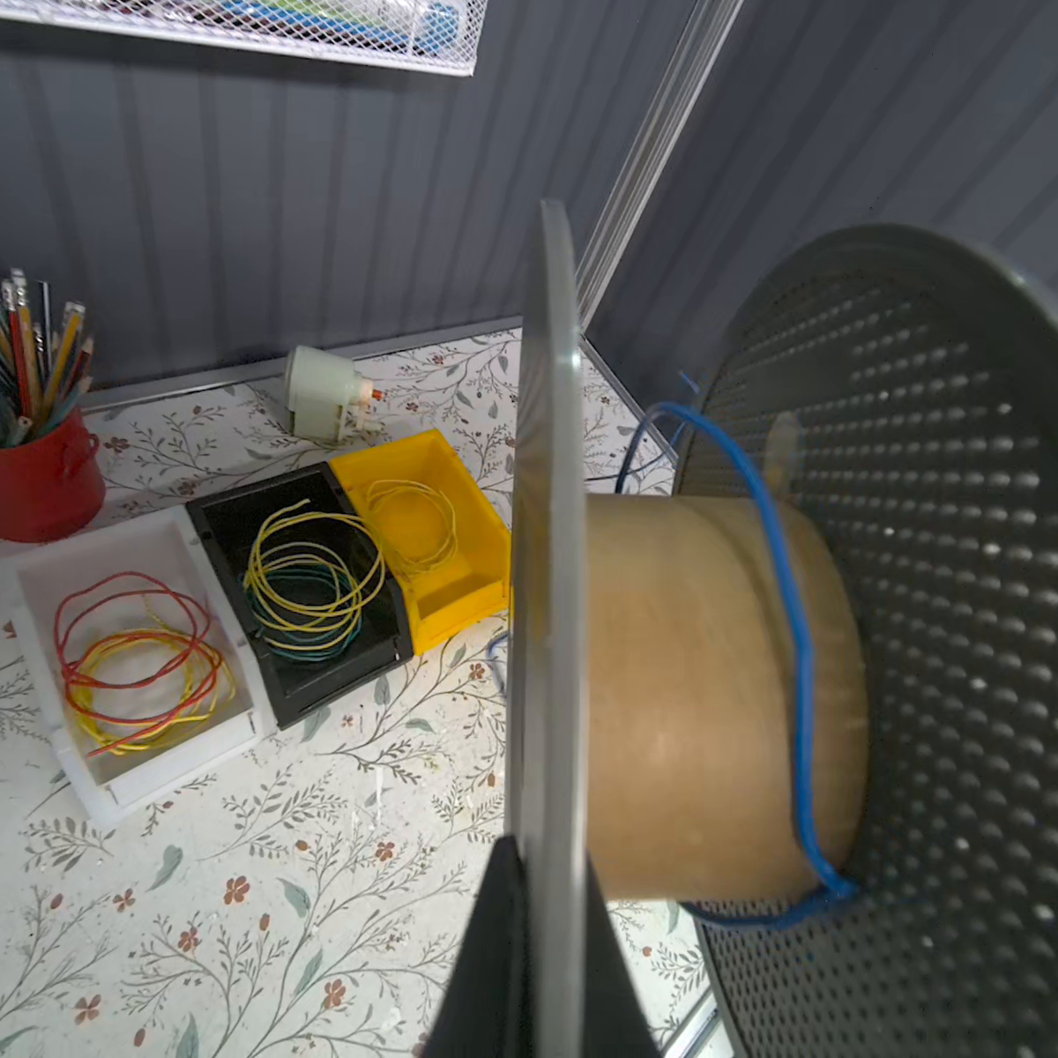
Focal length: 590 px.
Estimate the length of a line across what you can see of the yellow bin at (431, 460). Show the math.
True size: about 18.4 cm
Edges: (394, 442), (475, 621)
Apparent size = sqrt((475 - 394)^2 + (621 - 442)^2) = 196 px
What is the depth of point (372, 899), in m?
0.449
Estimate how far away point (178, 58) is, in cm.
44.4
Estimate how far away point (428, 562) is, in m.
0.611
